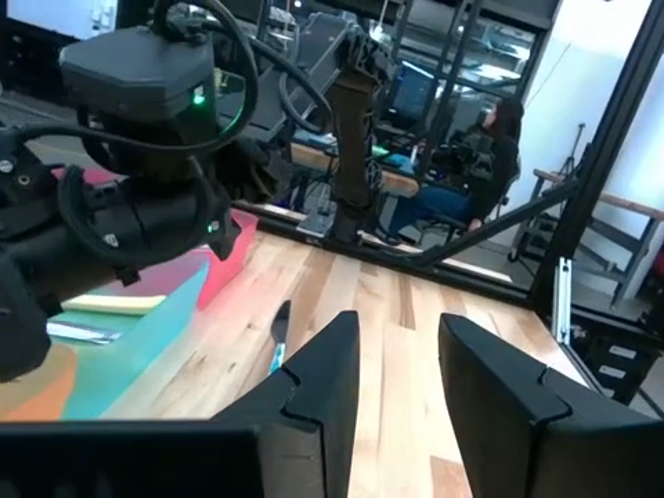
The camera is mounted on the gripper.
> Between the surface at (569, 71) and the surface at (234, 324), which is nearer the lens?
Between the surface at (234, 324) and the surface at (569, 71), the lens is nearest to the surface at (234, 324).
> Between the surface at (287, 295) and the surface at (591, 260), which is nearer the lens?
Between the surface at (591, 260) and the surface at (287, 295), the lens is nearest to the surface at (287, 295).
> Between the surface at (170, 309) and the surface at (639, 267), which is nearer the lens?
Between the surface at (639, 267) and the surface at (170, 309), the lens is nearest to the surface at (170, 309).
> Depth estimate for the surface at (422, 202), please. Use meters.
The camera is separated from the surface at (422, 202) by 2.20 metres.
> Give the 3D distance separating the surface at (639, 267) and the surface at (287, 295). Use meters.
As the crow flies, the surface at (639, 267) to the surface at (287, 295) is 3.68 metres.
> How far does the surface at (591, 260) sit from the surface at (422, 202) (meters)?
A string stretched from the surface at (422, 202) to the surface at (591, 260) would measure 2.13 metres.
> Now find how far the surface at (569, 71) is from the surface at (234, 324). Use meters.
The vector from the surface at (234, 324) to the surface at (569, 71) has a length of 4.56 metres.
